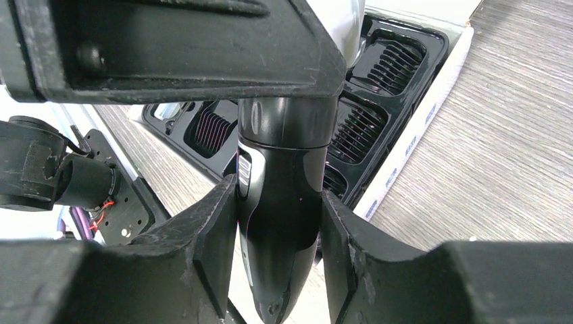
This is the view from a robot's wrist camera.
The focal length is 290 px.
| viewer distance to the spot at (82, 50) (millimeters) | 62 |
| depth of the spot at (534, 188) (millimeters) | 216 |
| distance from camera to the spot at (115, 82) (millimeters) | 67 |
